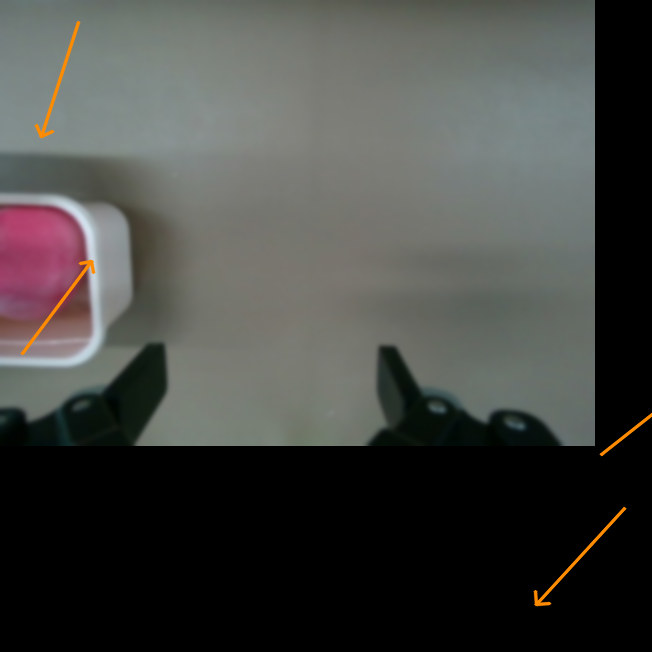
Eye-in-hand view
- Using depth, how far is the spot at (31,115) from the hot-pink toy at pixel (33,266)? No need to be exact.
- Straight line: 27 cm.
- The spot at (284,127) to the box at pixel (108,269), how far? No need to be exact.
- Somewhere around 33 cm.
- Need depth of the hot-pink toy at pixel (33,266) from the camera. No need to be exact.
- Estimated at 47 cm.
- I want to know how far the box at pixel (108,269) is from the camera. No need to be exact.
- It's about 50 cm away.
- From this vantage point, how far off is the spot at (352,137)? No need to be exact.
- Approximately 57 cm.
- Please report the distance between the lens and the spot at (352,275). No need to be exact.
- I'd estimate 60 cm.
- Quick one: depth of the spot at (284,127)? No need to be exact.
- Depth: 57 cm.
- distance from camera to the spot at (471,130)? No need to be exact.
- Estimated at 56 cm.
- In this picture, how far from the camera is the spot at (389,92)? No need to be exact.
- It's about 55 cm away.
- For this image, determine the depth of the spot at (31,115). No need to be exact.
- That's 58 cm.
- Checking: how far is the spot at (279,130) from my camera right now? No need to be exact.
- 57 cm, roughly.
